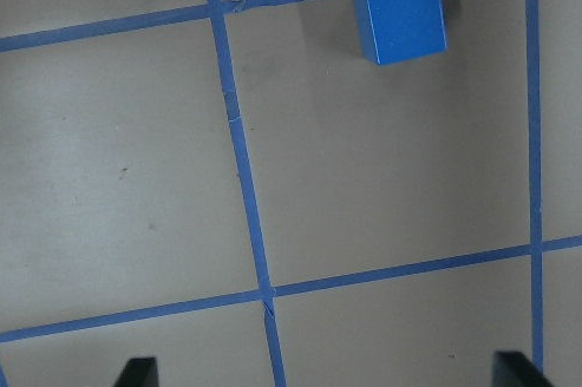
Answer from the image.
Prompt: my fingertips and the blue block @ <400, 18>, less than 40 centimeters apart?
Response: Yes

